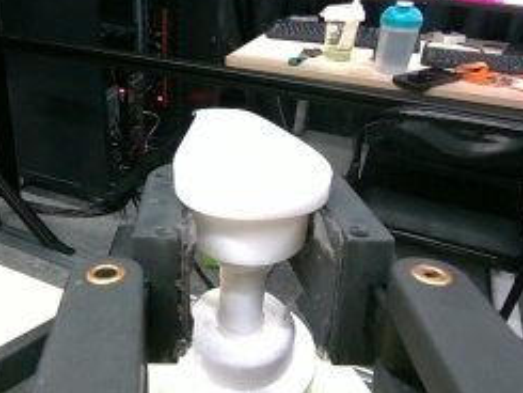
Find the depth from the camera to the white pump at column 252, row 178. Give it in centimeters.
about 8.5 centimeters
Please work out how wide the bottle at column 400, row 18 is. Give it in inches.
about 3.1 inches
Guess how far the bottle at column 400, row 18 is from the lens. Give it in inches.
about 40.0 inches
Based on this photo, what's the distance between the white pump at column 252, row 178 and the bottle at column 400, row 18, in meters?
about 1.080 meters
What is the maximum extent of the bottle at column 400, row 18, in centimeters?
about 15.9 centimeters
